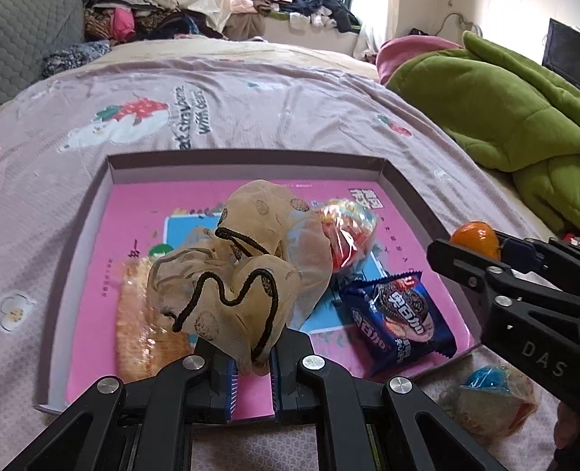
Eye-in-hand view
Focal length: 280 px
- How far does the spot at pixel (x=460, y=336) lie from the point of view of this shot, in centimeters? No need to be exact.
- Roughly 18cm.
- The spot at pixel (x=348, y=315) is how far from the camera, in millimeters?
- I'd say 184mm.
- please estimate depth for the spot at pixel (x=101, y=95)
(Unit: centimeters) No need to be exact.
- Somewhere near 38cm.
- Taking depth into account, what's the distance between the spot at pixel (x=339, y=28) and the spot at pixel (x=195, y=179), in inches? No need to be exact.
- Somewhere around 109in.
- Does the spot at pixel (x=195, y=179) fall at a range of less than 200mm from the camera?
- No
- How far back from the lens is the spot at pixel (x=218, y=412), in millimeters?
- Depth: 64mm.
